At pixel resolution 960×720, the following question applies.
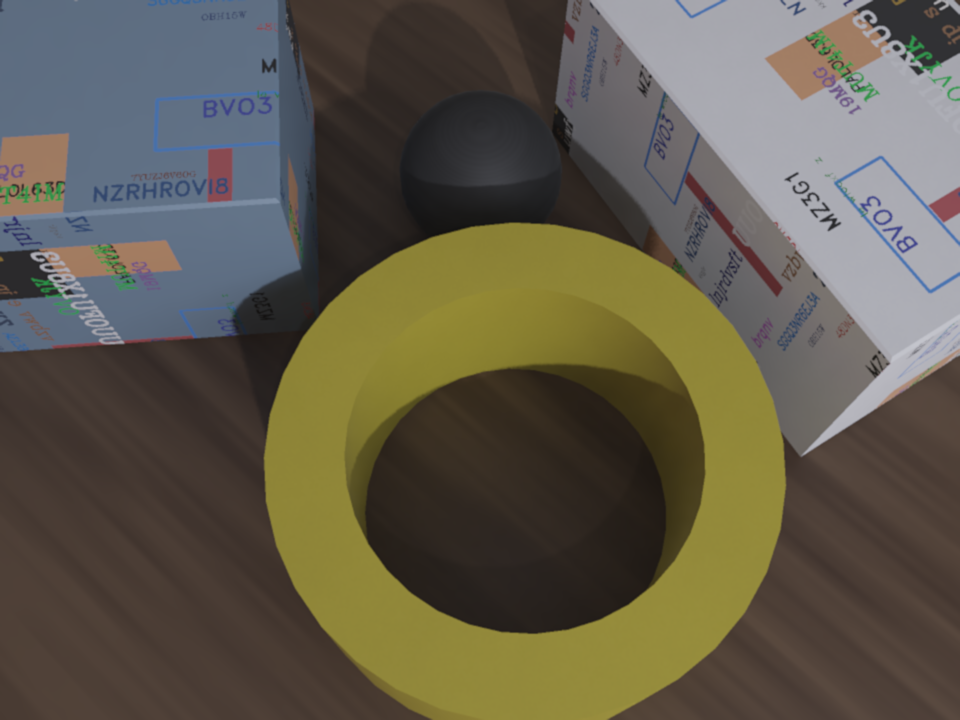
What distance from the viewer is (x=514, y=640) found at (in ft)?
0.684

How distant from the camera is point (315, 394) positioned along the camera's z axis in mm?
228

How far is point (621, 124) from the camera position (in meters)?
0.268

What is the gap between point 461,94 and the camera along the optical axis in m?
0.271

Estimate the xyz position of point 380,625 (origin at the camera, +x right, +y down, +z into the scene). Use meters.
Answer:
(-0.020, 0.052, 0.209)

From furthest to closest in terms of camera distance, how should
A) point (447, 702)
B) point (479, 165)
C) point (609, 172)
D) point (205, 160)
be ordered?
point (609, 172), point (479, 165), point (205, 160), point (447, 702)

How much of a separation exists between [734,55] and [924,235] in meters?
0.059

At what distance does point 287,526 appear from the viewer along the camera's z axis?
21.7 centimetres

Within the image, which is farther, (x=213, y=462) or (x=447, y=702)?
(x=213, y=462)

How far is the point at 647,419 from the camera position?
0.867 feet

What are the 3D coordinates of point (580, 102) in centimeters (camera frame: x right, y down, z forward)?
(2.7, -6.9, 28.2)

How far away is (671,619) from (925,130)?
12.2 centimetres

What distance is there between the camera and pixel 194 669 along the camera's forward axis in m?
0.252

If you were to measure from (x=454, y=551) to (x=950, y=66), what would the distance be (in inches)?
6.41

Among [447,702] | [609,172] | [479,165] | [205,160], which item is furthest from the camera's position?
[609,172]

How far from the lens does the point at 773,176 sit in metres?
0.230

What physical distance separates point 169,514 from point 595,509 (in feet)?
0.352

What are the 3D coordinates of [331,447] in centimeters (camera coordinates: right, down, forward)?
(-3.1, 1.8, 22.3)

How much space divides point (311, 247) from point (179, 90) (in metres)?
0.058

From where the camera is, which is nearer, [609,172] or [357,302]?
[357,302]

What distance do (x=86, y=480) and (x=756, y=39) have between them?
0.196 meters

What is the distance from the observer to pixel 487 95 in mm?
269
